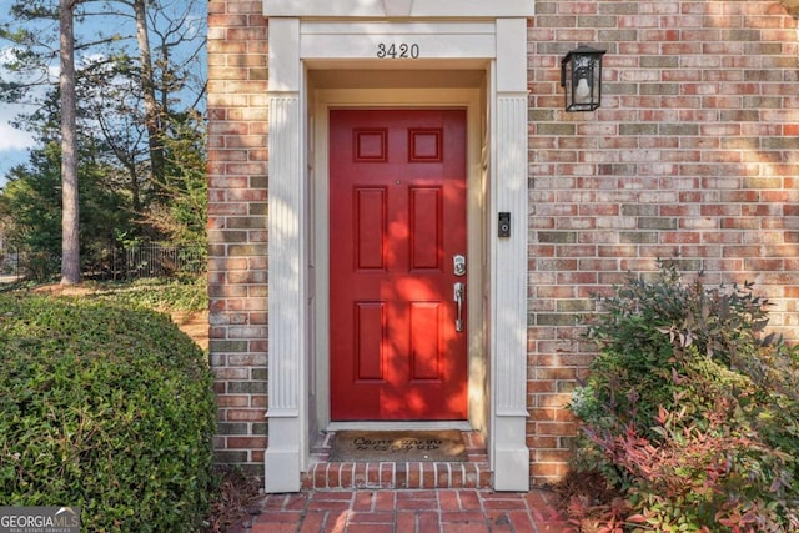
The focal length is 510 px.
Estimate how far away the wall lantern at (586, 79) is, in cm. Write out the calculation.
Opposite edges: (584, 46), (578, 111)
Physical span ≈ 33.8 cm
Span in the image = √((584 - 578)² + (111 - 46)²) = 65 px
Depth = focal length · physical span / span in the image = 510 · 33.8 / 65 = 265.2 cm
